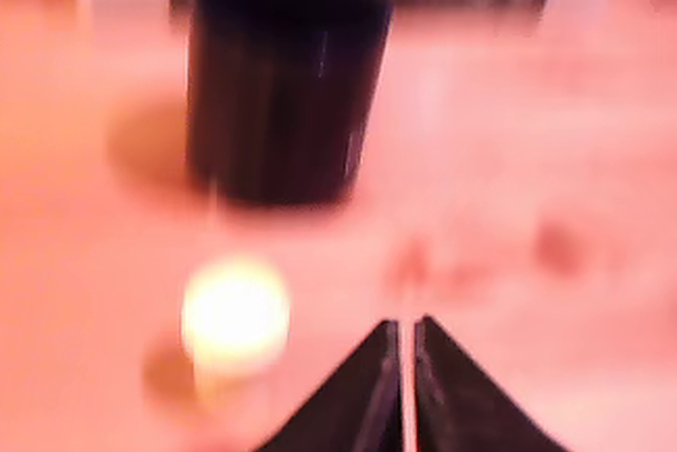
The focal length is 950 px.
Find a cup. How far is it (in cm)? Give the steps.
Location: (269, 69)
Opposite edges: (190, 70), (371, 94)
Span in the image = √((371 - 190)² + (94 - 70)²) = 183 px
Real span ≈ 7.5 cm
Depth = focal length · real span / span in the image = 950 · 7.5 / 183 = 38.9 cm
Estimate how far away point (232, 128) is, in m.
0.383
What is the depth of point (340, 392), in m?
0.107
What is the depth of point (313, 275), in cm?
38.4
